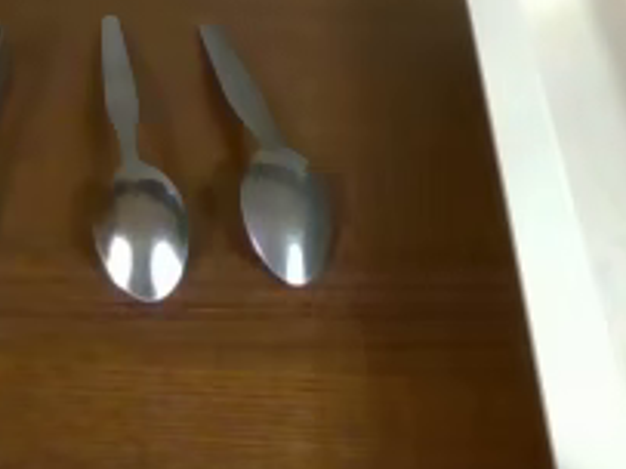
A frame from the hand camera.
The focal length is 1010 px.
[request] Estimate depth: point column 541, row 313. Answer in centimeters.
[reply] Its depth is about 23.6 centimeters.
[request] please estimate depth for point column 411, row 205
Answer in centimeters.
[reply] Around 31.8 centimeters.
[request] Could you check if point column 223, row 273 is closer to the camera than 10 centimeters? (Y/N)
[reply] N.
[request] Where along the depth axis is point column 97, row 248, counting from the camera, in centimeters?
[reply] Looks like 30.3 centimeters.
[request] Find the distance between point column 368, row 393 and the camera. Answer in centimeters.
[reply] I'd say 27.2 centimeters.
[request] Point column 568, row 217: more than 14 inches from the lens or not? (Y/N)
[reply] N.
